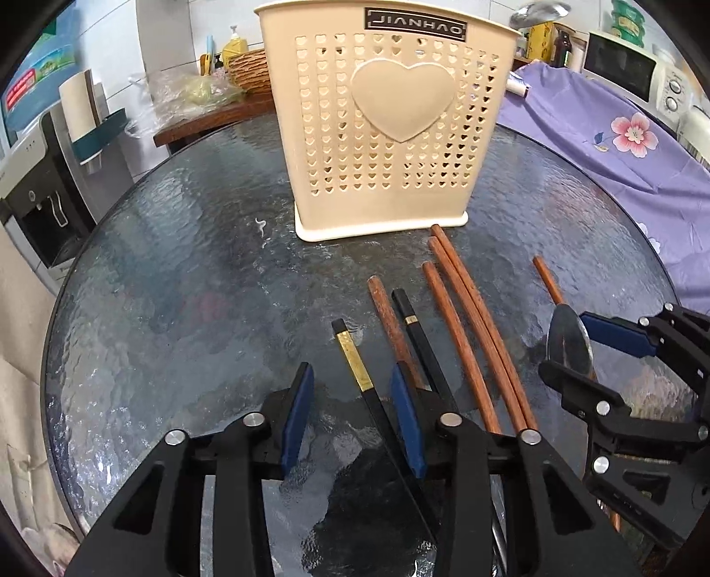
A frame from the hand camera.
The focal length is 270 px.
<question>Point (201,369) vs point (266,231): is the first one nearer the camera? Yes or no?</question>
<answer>yes</answer>
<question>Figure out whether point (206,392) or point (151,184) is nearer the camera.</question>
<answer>point (206,392)</answer>
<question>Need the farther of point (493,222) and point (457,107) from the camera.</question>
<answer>point (493,222)</answer>
